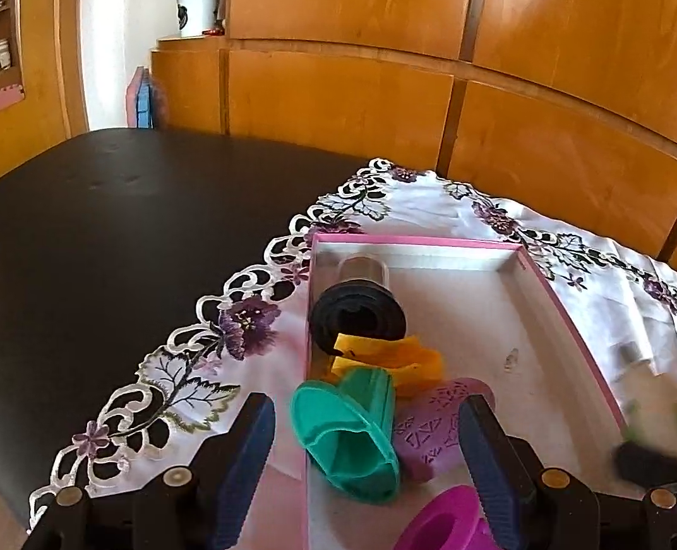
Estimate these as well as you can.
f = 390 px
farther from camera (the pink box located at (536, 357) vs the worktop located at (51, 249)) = the worktop
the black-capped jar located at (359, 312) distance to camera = 23.5 centimeters
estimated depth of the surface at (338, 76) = 52.3 centimeters
